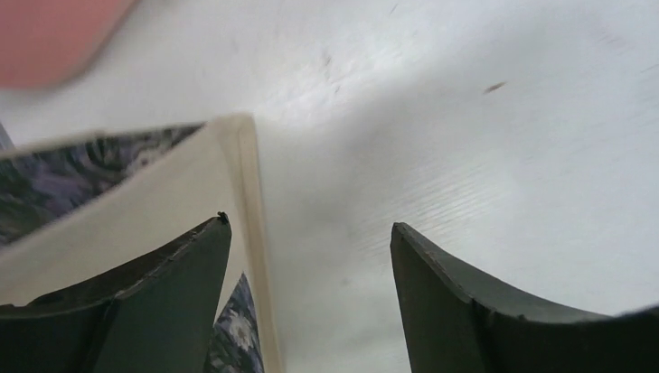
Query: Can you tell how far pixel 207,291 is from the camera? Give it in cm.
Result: 12.3
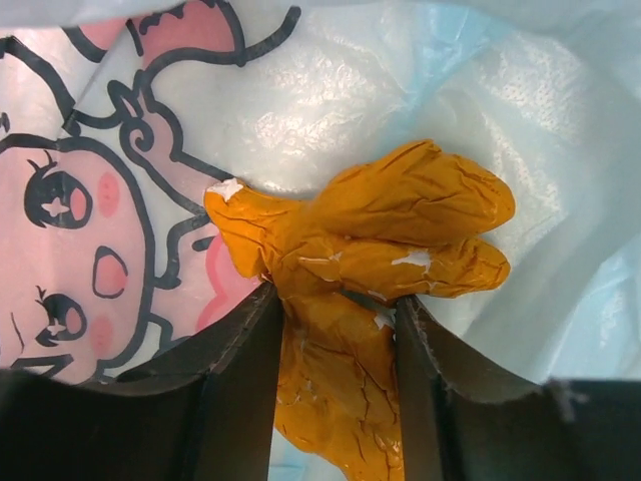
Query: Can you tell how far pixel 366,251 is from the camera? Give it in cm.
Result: 12.3
